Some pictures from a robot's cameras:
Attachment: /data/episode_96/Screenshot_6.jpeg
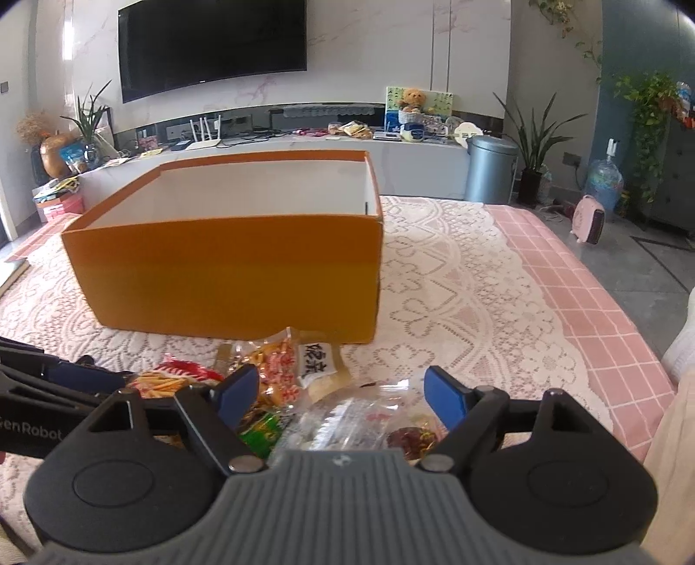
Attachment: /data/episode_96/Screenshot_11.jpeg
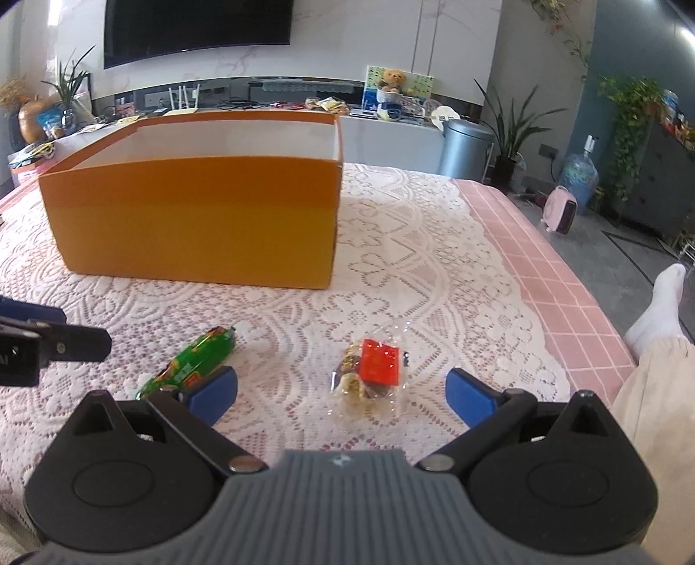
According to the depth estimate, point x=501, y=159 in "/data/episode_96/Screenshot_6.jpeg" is 135.5 centimeters from the camera.
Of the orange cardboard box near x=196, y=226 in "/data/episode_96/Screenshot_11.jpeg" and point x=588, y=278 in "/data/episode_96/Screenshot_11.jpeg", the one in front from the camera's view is the orange cardboard box near x=196, y=226 in "/data/episode_96/Screenshot_11.jpeg".
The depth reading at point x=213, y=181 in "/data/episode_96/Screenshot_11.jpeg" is 21.3 centimeters.
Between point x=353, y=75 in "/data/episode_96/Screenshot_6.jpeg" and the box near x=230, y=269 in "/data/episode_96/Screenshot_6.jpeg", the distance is 177.6 centimeters.
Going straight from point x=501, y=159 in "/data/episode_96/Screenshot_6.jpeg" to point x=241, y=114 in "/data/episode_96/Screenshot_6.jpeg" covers 147.0 centimeters.
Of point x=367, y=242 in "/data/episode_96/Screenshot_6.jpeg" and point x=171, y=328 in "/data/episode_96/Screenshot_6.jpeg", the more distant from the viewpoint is point x=171, y=328 in "/data/episode_96/Screenshot_6.jpeg".
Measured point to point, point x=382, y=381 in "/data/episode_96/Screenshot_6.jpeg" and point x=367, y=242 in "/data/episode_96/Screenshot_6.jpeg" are 10.9 centimeters apart.
